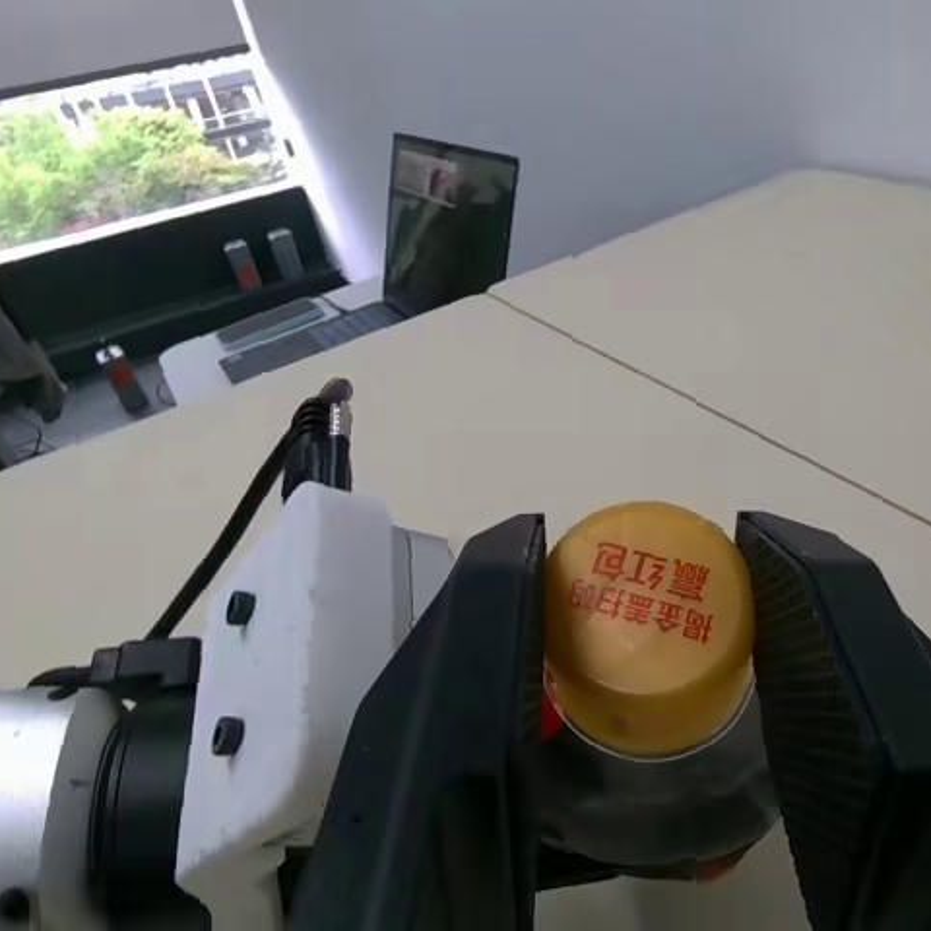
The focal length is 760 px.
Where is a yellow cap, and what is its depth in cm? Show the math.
Location: (646, 582)
Endpoints: (649, 503), (649, 753)
Span in the image = 753 - 503 = 250 px
Physical span ≈ 2.9 cm
Distance = focal length · physical span / span in the image = 760 · 2.9 / 250 = 8.8 cm
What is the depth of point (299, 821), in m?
0.100
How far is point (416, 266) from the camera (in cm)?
99.4
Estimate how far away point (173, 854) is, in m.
0.131
